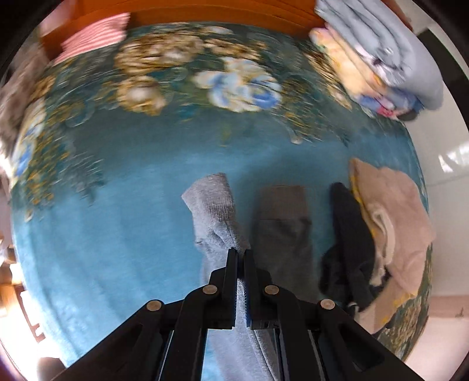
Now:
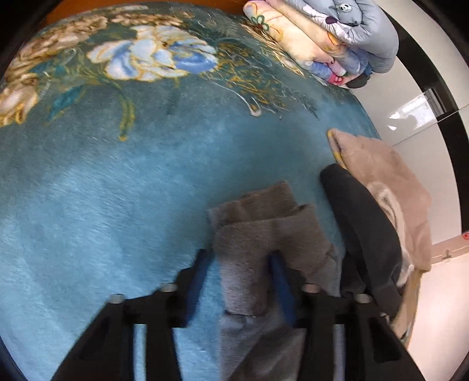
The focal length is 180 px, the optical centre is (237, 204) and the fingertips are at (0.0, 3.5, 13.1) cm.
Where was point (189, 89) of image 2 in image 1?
[258, 121]
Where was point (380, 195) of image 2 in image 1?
[375, 213]
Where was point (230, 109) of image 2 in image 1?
[280, 137]
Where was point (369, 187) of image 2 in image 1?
[369, 205]
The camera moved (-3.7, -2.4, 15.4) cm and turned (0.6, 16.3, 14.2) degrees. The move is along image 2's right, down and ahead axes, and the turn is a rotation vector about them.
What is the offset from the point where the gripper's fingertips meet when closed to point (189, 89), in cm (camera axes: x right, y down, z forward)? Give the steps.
Same point in image 1: (258, 121)
Lens distortion: too large to triangulate
Depth by eye ≈ 16.7 cm
Right of the camera ≈ -5.4 cm
Down from the camera ≈ -12.9 cm
Offset = (right, down, depth) - fingertips = (-5.4, -12.9, 16.7) - (0.0, 3.5, 13.1) = (-5.4, -16.4, 3.6) cm
Is that point where the fingertips would close? no
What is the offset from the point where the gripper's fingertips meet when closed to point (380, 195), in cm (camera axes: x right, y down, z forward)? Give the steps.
Same point in image 1: (375, 213)
Lens distortion: large, but it has little effect on this depth
Corrected for the turn = (375, 213) rotated by (-0.6, -16.3, -14.2) degrees = (306, 190)
Parallax in x = 306 - 380 = -74 px
Pixels from centre = 306 - 237 = 69 px
Depth = (focal length * move right - pixels from centre * move ahead) / parallax = (180 * (-3.7) - 69 * 15.4) / (-74) = (-666 - 1062.6) / (-74) = -1728.6 / (-74) = 23.4 cm
Right of the camera ≈ 24.3 cm
Down from the camera ≈ -1.5 cm
Offset = (right, down, depth) - fingertips = (24.3, -1.5, 23.4) - (0.0, 3.5, 13.1) = (24.3, -5.0, 10.3) cm
Is that point where the fingertips would close? no
